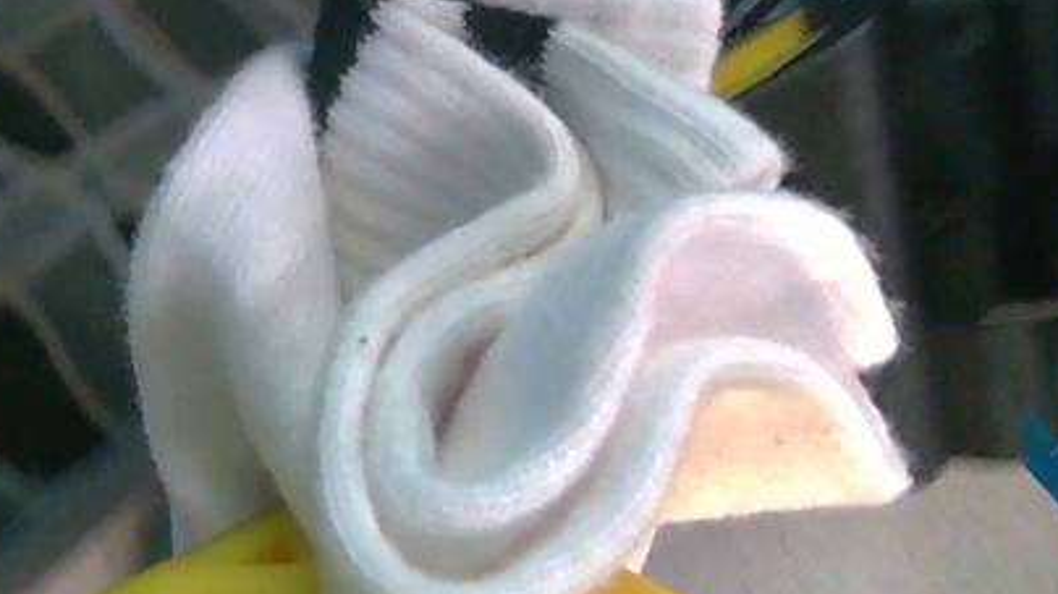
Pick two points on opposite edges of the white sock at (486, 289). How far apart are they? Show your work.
Actual size: about 5.3 cm
Opposite edges: (153, 442), (779, 155)
Size in the image = sqrt((779 - 153)^2 + (442 - 155)^2) = 689 px
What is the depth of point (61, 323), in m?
0.343
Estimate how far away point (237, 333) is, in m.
0.076
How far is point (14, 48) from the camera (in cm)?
38.4
